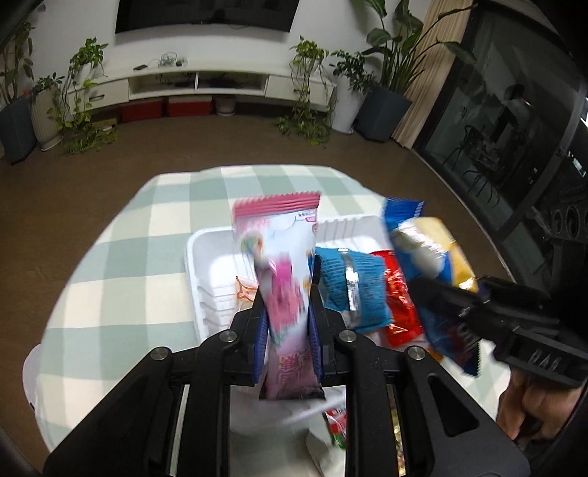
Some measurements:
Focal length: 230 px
Give an estimate of the distance between the blue-and-yellow cake packet @ <430, 257> and the light blue packet @ <358, 290>. Reply in plain English.
Answer:
That's roughly 0.115 metres.
Work out how much farther the white tray @ <198, 264> lies from the camera than the pink-and-white snack packet @ <281, 264> does. Reply in plain English.
Answer:
Approximately 0.120 metres.
In the actual world, the red packet @ <398, 304> is how far from the green-and-white checked tablecloth @ <128, 257>? Reply in plain English.
Answer:
That's roughly 0.317 metres.
Compare the depth of the blue-and-yellow cake packet @ <430, 257> and the green-and-white checked tablecloth @ <128, 257>; which is closer to the camera? Reply in plain English.
Answer:
That's the blue-and-yellow cake packet.
The red packet @ <398, 304> closer than 0.4 metres to the lens? (Y/N)
Answer:
Y
I'd like the distance from the camera to the light blue packet @ <358, 290>. Reply in plain English.
Answer:
The camera is 0.217 metres from the light blue packet @ <358, 290>.
Compared to the surface at <412, 210>, how much farther from the lens is the surface at <355, 298>? Reply in plain English.
Answer:
About 0.084 metres.
